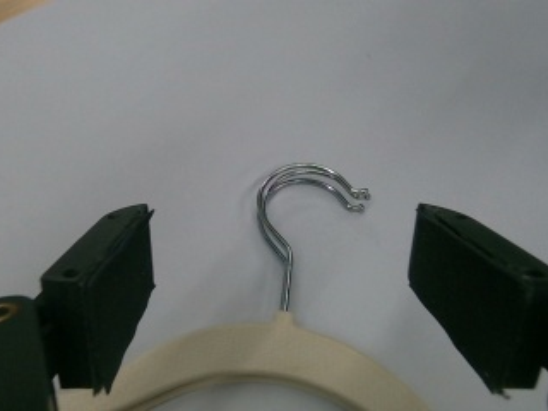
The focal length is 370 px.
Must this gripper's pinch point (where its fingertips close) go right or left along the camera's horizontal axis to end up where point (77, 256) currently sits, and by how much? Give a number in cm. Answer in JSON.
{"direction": "left", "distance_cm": 3.8}

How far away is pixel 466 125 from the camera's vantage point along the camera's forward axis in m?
0.23

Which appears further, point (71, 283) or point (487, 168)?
point (487, 168)

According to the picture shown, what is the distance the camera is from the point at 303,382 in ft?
0.48

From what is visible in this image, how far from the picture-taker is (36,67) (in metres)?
0.23

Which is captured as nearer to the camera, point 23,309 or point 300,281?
point 23,309

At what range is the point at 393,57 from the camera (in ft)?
0.86

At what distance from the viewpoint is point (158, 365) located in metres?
0.14

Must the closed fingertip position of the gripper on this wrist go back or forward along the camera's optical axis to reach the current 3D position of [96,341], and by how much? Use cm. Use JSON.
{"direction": "back", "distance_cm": 5.0}

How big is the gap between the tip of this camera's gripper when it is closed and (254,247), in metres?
0.07

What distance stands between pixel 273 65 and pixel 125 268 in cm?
20.7

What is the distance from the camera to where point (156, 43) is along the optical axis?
25.5 centimetres

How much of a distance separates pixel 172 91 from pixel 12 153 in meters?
0.10

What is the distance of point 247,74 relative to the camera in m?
0.24

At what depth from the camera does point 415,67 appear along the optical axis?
25.8 centimetres

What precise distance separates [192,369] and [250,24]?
23.7 centimetres

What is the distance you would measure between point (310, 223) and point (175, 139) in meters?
0.09

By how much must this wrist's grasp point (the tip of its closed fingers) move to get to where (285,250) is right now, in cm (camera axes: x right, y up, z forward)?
(0.5, -1.4, 6.4)

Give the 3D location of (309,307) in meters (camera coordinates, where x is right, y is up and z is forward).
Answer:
(0.015, -0.045, 0.164)

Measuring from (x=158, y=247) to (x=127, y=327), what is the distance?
0.10 m

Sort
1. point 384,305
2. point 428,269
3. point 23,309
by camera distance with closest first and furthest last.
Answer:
point 23,309, point 428,269, point 384,305

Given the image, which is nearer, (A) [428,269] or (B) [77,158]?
(A) [428,269]

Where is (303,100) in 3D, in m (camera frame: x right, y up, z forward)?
(0.018, 0.066, 0.234)

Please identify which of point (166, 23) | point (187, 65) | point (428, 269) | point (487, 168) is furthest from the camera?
point (166, 23)

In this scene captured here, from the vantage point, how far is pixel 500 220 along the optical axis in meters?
0.20

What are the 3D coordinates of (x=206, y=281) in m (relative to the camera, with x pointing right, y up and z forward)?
(-0.031, -0.035, 0.166)

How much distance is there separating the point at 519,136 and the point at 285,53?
6.02 inches
